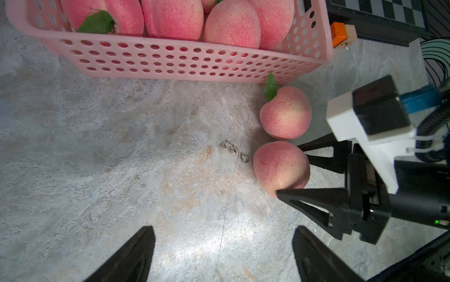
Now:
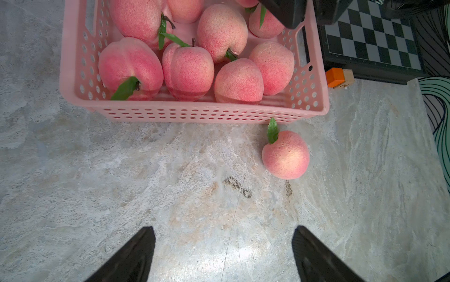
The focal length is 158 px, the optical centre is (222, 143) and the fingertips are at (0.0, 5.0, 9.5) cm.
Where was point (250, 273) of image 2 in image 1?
[250, 238]
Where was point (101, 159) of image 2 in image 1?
[78, 120]
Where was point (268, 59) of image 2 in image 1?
[265, 1]
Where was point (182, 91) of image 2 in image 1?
[167, 36]
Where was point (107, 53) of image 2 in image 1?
out of view
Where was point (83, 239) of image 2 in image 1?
[63, 207]
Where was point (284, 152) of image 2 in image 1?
[285, 107]
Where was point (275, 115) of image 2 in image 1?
[274, 69]
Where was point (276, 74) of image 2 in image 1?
[274, 19]
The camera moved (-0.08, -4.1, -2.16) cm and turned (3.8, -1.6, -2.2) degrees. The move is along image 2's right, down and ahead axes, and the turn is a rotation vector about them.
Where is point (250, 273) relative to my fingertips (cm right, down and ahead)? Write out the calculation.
Same point in image 1: (250, 238)
Lens distortion: small, but non-square pixels can throw off triangulation
Depth by eye ~ 25.7 cm
Right of the camera ~ 4.6 cm
Down from the camera ~ 19.8 cm
From the fingertips = (right, down, depth) - fingertips = (4.6, 19.8, 25.7) - (0.0, 5.0, 9.5) = (4.6, 14.8, 16.2) cm
Between the fingers? no
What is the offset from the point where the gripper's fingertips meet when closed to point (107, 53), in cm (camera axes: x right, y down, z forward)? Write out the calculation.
Same point in image 1: out of view, so can't triangulate
Depth by eye ~ 18.1 cm
Right of the camera ~ -13.2 cm
Down from the camera ~ -9.6 cm
From the fingertips = (right, down, depth) - fingertips = (-13.2, -9.6, 18.1) - (0.0, 5.0, 9.5) = (-13.2, -14.6, 8.6) cm
Between the fingers? no
